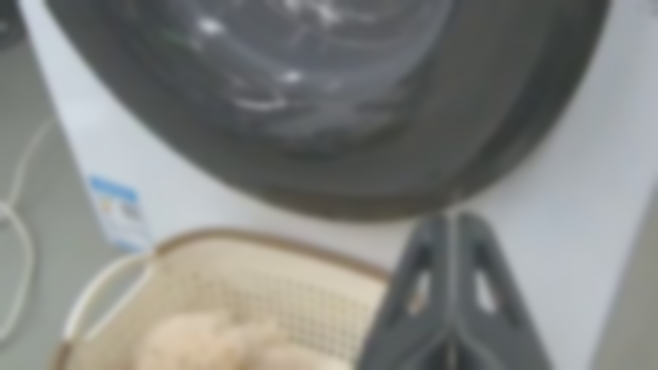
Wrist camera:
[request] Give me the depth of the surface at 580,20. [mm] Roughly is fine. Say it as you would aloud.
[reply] Three hundred twenty-eight millimetres.
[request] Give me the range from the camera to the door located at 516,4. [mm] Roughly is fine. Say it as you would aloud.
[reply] Three hundred fifty-five millimetres.
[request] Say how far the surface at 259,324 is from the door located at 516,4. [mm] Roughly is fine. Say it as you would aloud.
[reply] Four hundred seventy-six millimetres.
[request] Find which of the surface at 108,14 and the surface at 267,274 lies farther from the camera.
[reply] The surface at 267,274.
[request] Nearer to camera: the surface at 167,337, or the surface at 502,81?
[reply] The surface at 502,81.
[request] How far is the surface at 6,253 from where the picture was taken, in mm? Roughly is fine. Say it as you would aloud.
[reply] Eight hundred ninety-one millimetres.
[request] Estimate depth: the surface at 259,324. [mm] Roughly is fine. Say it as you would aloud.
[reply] Seven hundred four millimetres.
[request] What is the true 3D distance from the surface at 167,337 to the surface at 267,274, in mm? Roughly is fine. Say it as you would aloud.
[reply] One hundred eighteen millimetres.
